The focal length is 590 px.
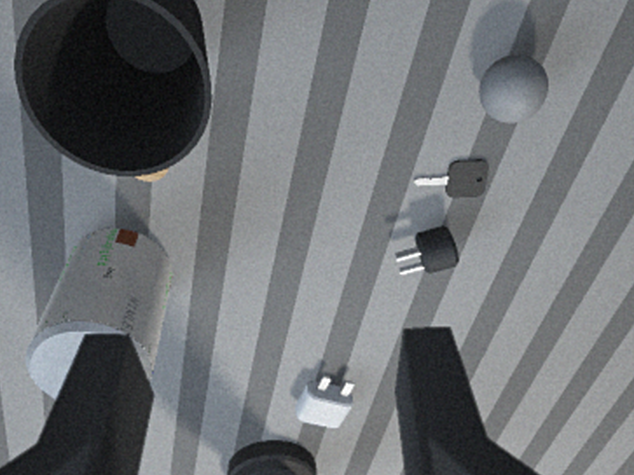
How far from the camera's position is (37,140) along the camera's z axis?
38.1 centimetres

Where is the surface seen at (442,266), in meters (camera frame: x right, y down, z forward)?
(0.089, 0.021, 0.420)

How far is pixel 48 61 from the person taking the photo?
0.27m

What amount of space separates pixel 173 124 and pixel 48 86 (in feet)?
0.20

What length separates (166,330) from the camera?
47.5cm

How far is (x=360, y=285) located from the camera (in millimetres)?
466

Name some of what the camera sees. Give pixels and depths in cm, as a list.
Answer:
- can [102,299]: 34.9 cm
- cup [117,74]: 34.0 cm
- ball [514,88]: 35.0 cm
- plug [325,402]: 50.2 cm
- key [461,178]: 41.8 cm
- charger [432,252]: 41.6 cm

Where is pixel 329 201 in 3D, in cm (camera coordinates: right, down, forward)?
(0.9, -2.5, 42.3)

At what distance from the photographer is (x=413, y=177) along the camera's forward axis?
41.8 cm

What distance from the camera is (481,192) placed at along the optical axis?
0.43m

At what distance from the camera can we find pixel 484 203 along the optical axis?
0.43 metres

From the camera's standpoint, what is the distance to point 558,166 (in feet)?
1.39
